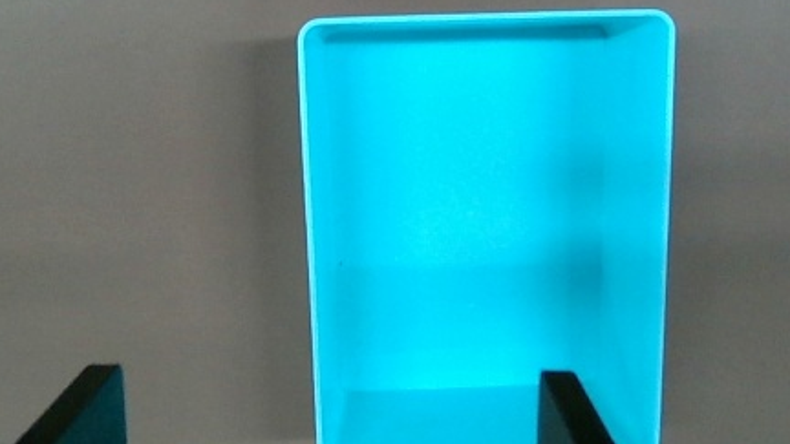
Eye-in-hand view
[request] What's the sideways correction so the jaws line up with the turquoise bin at pixel (487,245)?
[reply] About 9.5 centimetres right, I think.
[request] How far does the turquoise bin at pixel (487,245) lie from the point of view of this shot?
[reply] Somewhere near 56.1 centimetres.
